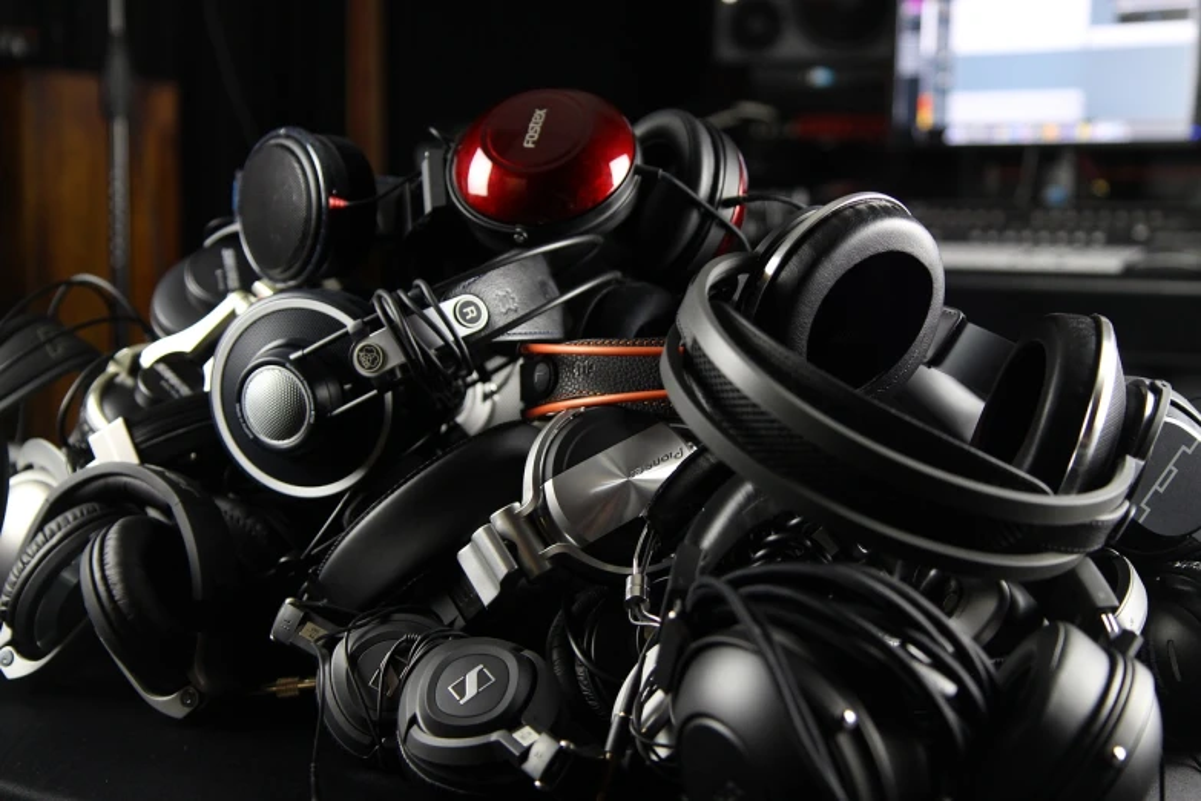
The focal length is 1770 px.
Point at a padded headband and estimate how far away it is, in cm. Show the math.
Position in the image: (868, 451)
Endpoints: (666, 355), (1094, 548)
Span in the image = sqrt((1094 - 666)^2 + (548 - 355)^2) = 470 px
Real span ≈ 17.4 cm
Depth = focal length * real span / span in the image = 1770 * 17.4 / 470 = 65.5 cm
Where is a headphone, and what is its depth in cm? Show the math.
Position in the image: (868, 451)
Endpoints: (684, 299), (1131, 507)
Span in the image = sqrt((1131 - 684)^2 + (507 - 299)^2) = 493 px
Real span ≈ 19.3 cm
Depth = focal length * real span / span in the image = 1770 * 19.3 / 493 = 69.3 cm
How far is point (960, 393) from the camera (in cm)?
85.3
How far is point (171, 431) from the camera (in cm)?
90.9
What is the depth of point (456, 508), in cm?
81.6
